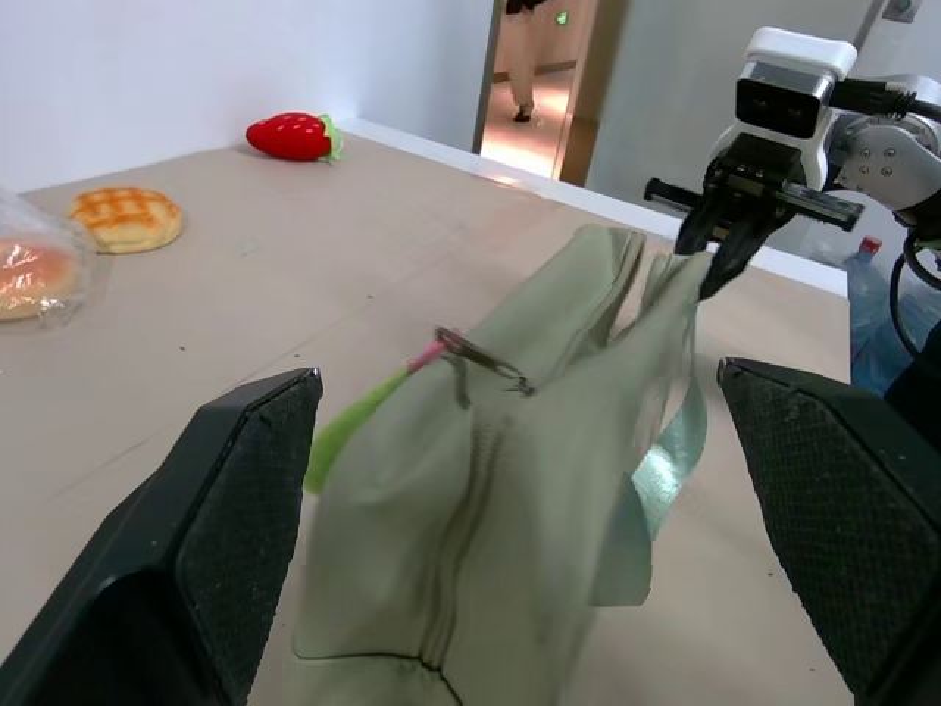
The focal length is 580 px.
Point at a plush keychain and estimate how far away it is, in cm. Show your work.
Location: (288, 136)
Endpoints: (246, 134), (340, 137)
Span in the image = sqrt((340 - 246)**2 + (137 - 134)**2) = 94 px
True span ~ 11.7 cm
Distance from the camera = focal length * true span / span in the image = 580 * 11.7 / 94 = 72.2 cm
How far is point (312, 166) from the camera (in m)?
0.74
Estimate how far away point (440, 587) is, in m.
0.15
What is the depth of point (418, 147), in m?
0.87
